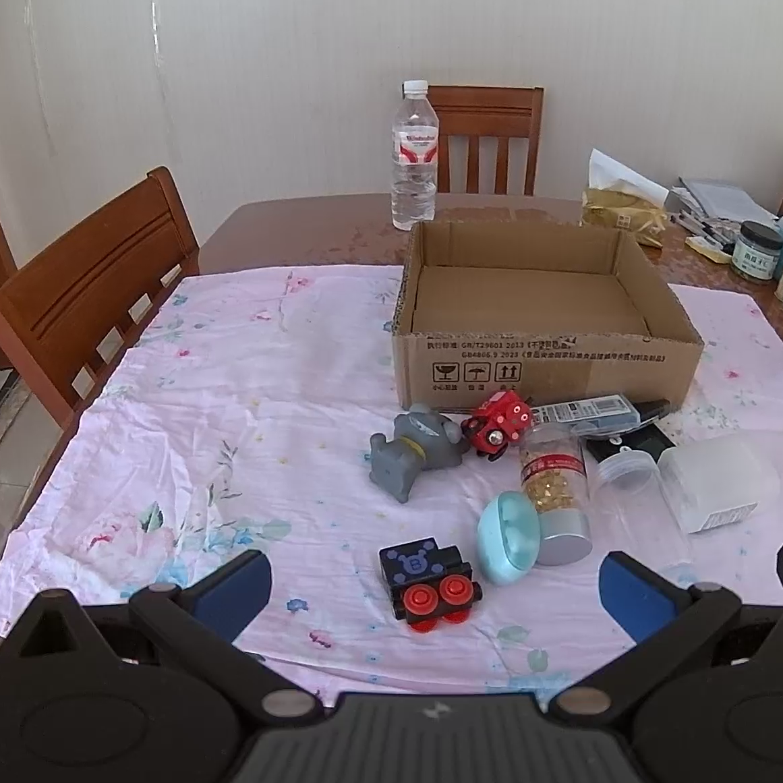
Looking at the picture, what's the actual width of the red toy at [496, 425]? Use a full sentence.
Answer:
The real-world width of the red toy at [496, 425] is close to 0.049 m.
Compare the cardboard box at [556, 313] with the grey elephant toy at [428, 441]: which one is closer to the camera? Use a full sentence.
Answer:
Between the cardboard box at [556, 313] and the grey elephant toy at [428, 441], the lens is nearest to the grey elephant toy.
